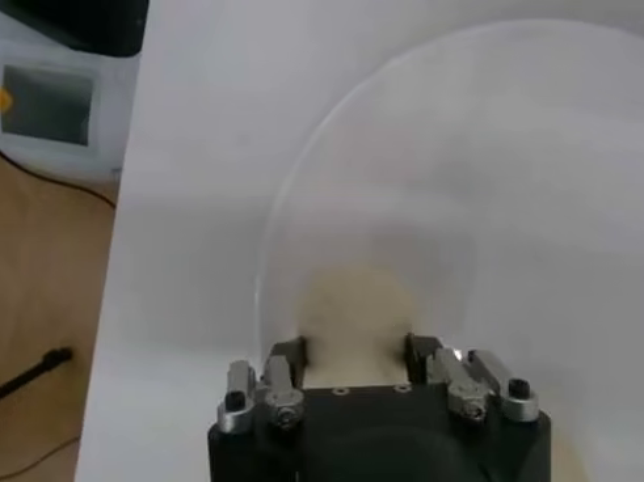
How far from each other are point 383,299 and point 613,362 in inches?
5.69

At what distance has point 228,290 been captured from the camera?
0.834ft

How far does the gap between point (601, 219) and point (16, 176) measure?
3.777ft

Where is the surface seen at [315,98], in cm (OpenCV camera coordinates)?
(-0.4, -8.5, 26.0)

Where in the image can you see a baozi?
(354, 313)

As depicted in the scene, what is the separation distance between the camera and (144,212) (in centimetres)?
25.7

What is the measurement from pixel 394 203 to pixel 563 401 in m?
0.153

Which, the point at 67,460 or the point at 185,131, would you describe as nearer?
the point at 185,131

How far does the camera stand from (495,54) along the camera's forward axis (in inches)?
9.49

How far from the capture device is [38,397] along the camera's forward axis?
97.9 centimetres

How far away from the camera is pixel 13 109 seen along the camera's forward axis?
78.0 cm

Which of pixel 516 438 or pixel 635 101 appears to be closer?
pixel 516 438

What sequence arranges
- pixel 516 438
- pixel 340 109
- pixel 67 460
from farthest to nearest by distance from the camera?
pixel 67 460 → pixel 340 109 → pixel 516 438

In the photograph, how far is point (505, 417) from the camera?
0.479 feet

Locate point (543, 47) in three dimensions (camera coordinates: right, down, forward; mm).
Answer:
(125, -109, 241)

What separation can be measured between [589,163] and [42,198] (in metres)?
1.093

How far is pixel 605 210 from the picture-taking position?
24.9cm

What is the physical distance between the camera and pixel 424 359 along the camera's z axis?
0.196 metres
